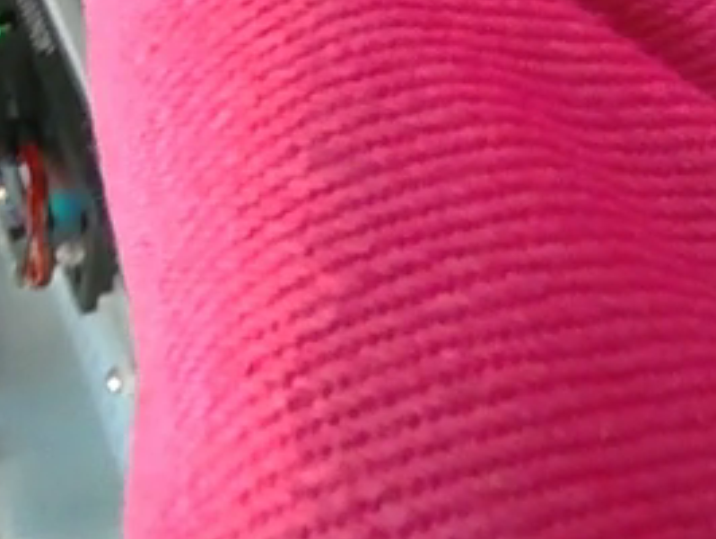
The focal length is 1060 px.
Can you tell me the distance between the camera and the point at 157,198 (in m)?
0.069

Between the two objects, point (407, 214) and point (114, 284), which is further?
point (114, 284)

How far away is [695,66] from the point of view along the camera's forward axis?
0.069 meters

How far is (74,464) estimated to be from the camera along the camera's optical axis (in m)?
0.540

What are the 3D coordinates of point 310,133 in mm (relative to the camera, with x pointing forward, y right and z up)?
(62, -3, 8)

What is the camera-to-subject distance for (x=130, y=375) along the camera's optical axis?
413 millimetres

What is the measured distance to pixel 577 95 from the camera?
2.53 inches

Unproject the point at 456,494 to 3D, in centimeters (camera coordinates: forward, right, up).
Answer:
(5.7, 0.5, -1.2)

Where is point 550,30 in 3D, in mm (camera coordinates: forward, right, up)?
(65, 12, 15)

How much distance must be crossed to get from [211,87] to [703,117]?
0.032 m

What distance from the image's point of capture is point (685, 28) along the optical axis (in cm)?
6.9

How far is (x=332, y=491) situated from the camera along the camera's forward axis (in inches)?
2.25

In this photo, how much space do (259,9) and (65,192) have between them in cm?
37.5

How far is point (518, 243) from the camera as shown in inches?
2.36

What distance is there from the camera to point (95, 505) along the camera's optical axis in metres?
0.513

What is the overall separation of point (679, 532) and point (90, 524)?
0.506 meters

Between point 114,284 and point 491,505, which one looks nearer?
point 491,505

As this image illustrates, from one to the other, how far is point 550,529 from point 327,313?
0.016m
